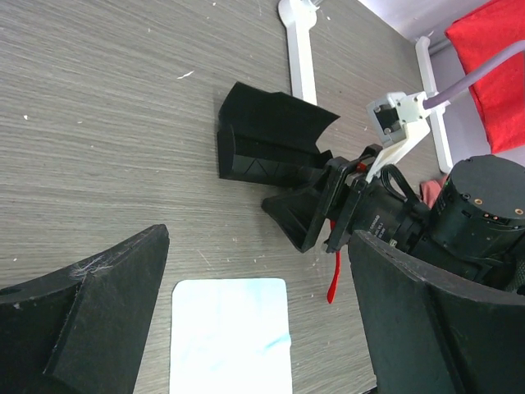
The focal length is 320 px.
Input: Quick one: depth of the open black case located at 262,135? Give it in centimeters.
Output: 37.5 cm.
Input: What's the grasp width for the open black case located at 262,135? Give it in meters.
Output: 0.100 m.
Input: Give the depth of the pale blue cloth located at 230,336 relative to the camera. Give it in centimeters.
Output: 30.8 cm.
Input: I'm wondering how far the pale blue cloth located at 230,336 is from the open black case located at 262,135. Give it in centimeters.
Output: 22.0 cm.
